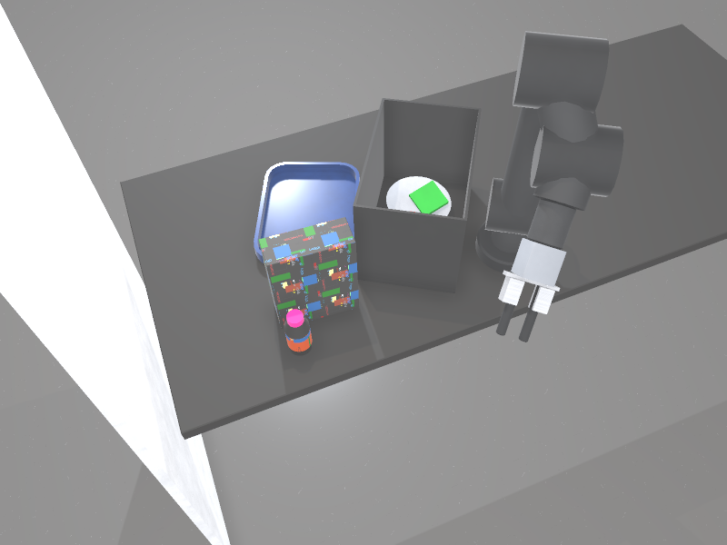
I need to know: is the box at 313,270 over 0.6 m from the camera?
=> yes
what depth is the tile at 428,198 at
(in m)
=> Roughly 1.37 m.
Is the distance from the camera to the bottle at 298,332 greater than the distance to point 611,176?
=> yes
Is point 538,289 nearer than 2 m to the camera or not?
=> yes
the depth at point 318,311 in m?
=> Roughly 1.23 m from the viewpoint.
How far back from the lens is point 655,333 in m?
=> Depth: 2.12 m.
What distance separates the bottle at 298,332 from the tile at 428,198 in m?
=> About 0.43 m, straight-line.
